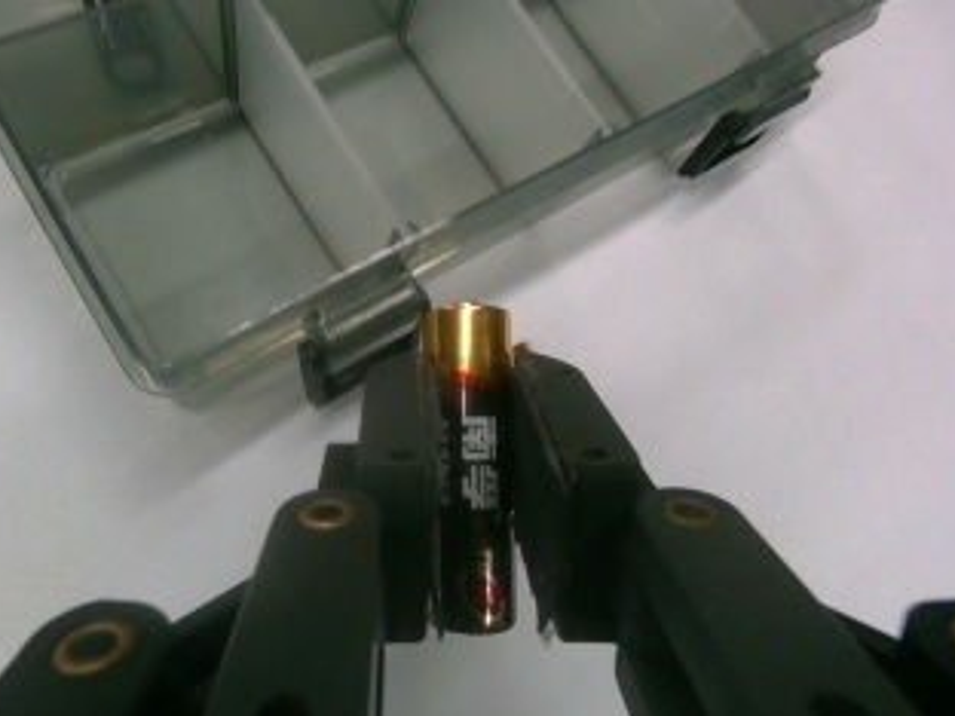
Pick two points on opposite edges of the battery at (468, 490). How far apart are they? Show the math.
True span ≈ 4.5 cm
Edges: (464, 304), (472, 631)
Span in the image = √((472 - 464)² + (631 - 304)²) = 327 px
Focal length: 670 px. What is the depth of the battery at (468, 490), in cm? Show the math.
Depth = focal length × true span / span in the image = 670 × 4.5 / 327 = 9.2 cm
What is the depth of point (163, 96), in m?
0.145
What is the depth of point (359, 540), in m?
0.066
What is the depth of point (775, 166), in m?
0.193
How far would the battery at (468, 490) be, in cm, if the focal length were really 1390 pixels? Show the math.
Depth = focal length × true span / span in the image = 1390 × 4.5 / 327 = 19.1 cm
